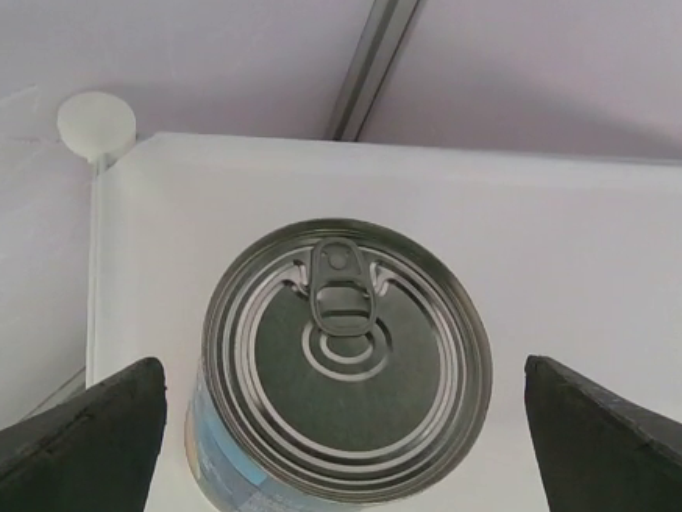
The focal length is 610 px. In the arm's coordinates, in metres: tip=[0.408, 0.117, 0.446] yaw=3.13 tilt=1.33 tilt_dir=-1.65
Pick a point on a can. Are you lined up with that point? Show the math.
Can: pixel (342, 394)
Going straight down, the gripper lands at: (333, 385)
Offset right in the picture ≈ 0.002 m
Offset up in the picture ≈ -0.002 m
Picture right, in the arm's axes = (cos(yaw), sin(yaw)) = (cos(3.13), sin(3.13)) = (-1.000, 0.012)
Picture up, in the arm's axes = (-sin(yaw), cos(yaw)) = (-0.012, -1.000)
Move = offset right × picture right + offset up × picture up = 0.002 × (-1.000, 0.012) + (-0.002) × (-0.012, -1.000) = (-0.002, 0.002) m
New position = tip + move = (0.408, 0.117) + (-0.002, 0.002) = (0.406, 0.119) m
Length of the move = √((-0.002)² + 0.002²) = 0.003 m
Lined up (within 0.02 m)? 0.003 < 0.02, so yes
